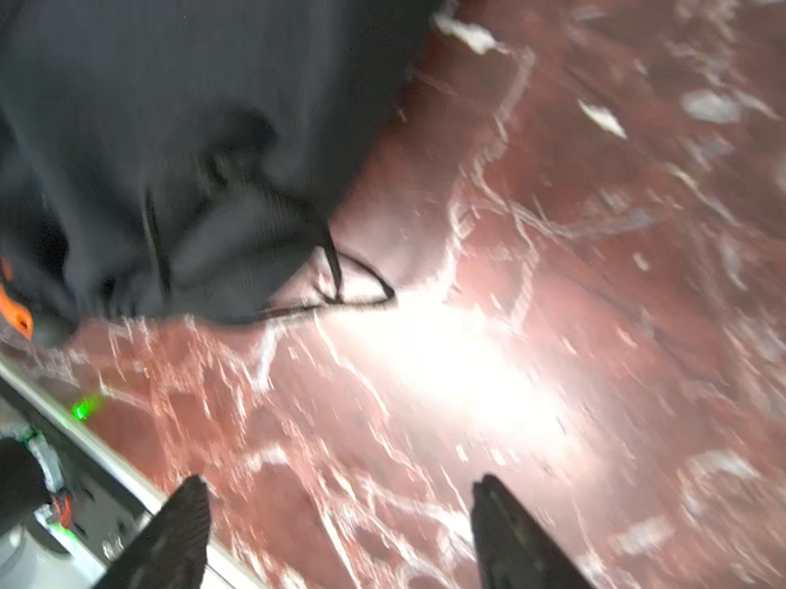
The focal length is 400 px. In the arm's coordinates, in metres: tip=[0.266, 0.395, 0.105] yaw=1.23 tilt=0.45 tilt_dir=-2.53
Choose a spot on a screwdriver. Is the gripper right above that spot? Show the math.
Screwdriver: pixel (13, 306)
Where the gripper would land: (416, 347)
Offset right in the picture ≈ -0.241 m
Offset up in the picture ≈ -0.004 m
Picture right, in the arm's axes = (cos(yaw), sin(yaw)) = (cos(1.23), sin(1.23)) = (0.334, 0.942)
Picture up, in the arm's axes = (-sin(yaw), cos(yaw)) = (-0.942, 0.334)
Move = offset right × picture right + offset up × picture up = -0.241 × (0.334, 0.942) + (-0.004) × (-0.942, 0.334) = (-0.077, -0.228) m
New position = tip + move = (0.266, 0.395) + (-0.077, -0.228) = (0.189, 0.167) m
Distance to move = √((-0.077)² + (-0.228)²) = 0.241 m
Lined up (within 0.02 m)? 0.241 ≥ 0.02, so no
